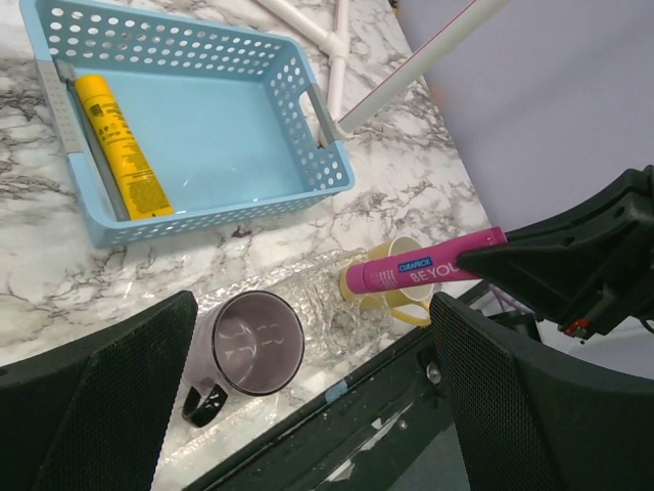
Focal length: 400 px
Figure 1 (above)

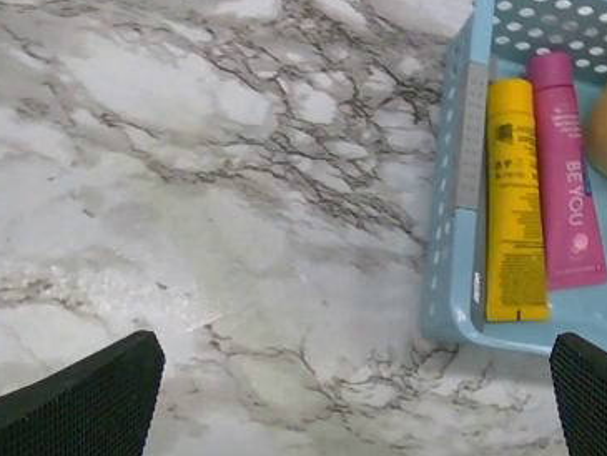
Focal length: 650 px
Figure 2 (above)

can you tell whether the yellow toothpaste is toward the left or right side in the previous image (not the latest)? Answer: left
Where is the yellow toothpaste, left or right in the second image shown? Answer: right
